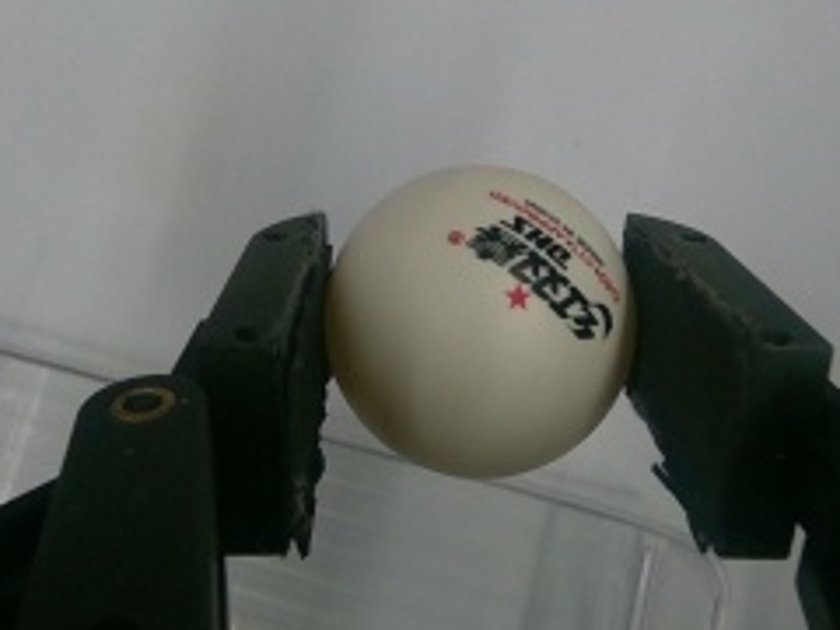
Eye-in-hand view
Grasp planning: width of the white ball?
3.2cm.

